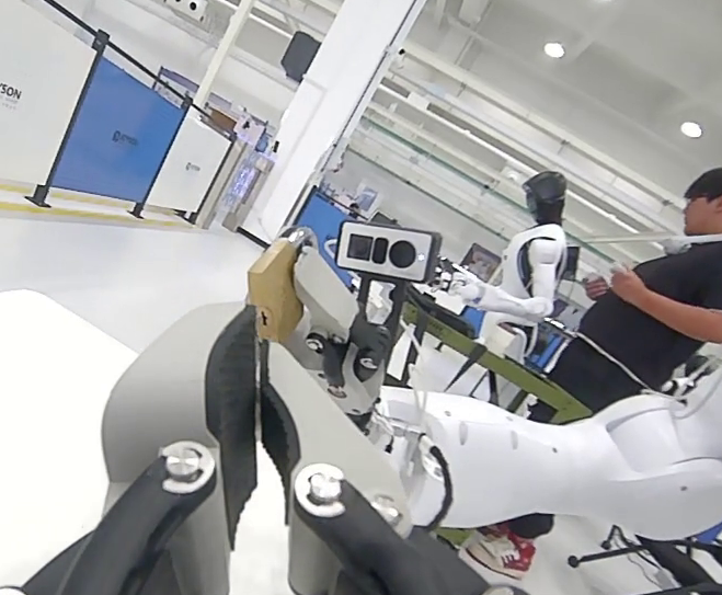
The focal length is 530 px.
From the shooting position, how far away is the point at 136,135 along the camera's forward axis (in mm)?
3940

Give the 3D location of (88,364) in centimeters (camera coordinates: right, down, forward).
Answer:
(-33.6, 8.0, 60.1)

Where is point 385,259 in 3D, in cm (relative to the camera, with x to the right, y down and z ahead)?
(1.5, -2.4, 34.7)

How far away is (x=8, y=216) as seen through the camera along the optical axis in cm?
266.6

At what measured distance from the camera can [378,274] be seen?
34.3 centimetres

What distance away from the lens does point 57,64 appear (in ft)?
9.385

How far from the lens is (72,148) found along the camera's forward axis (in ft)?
11.013

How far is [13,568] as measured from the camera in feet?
1.000

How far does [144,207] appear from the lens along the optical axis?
15.165ft

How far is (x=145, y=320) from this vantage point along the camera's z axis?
2559mm

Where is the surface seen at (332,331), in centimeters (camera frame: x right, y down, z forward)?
(-1.4, 1.7, 25.9)

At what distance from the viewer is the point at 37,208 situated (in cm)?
306.7
